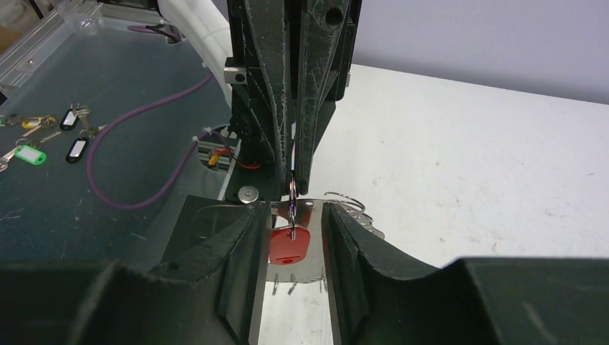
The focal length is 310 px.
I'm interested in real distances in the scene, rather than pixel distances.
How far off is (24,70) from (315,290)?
655 millimetres

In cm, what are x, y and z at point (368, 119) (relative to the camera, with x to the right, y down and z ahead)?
(12.0, -9.5, 56.9)

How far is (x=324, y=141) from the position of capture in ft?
1.747

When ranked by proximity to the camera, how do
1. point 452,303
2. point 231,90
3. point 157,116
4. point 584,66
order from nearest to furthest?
point 452,303
point 231,90
point 157,116
point 584,66

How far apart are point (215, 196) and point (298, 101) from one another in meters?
0.350

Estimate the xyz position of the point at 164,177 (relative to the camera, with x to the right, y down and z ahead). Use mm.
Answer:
(-210, 8, 472)

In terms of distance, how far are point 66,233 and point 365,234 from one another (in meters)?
0.465

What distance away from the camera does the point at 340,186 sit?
48.5 centimetres

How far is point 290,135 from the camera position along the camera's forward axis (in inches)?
5.64

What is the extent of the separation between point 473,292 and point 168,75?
2.151 ft

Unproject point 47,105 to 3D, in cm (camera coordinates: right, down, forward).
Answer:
(-44.1, -11.5, 53.4)

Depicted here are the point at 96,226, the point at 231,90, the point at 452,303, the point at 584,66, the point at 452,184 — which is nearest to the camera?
the point at 452,303

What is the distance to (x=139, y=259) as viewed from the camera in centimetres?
40.2

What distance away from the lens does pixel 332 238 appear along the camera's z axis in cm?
11.4

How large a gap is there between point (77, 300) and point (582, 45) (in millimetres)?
794

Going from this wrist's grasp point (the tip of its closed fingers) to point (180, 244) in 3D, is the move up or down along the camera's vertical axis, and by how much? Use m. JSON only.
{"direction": "down", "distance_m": 0.078}

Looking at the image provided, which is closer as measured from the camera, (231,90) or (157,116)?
(231,90)

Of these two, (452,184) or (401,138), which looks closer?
(452,184)

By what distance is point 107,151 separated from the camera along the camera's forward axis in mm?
490

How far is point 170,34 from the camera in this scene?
0.638 m

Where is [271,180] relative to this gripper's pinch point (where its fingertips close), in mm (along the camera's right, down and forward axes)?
(-44, -6, 324)

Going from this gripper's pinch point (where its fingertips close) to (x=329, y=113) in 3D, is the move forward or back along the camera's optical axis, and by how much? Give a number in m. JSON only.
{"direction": "forward", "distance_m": 0.044}

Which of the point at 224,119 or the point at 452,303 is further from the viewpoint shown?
the point at 224,119

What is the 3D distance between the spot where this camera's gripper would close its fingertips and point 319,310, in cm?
28.1

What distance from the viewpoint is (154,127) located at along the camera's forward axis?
1.717ft

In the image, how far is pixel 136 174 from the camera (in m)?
0.471

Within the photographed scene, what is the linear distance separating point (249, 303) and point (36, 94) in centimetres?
66.5
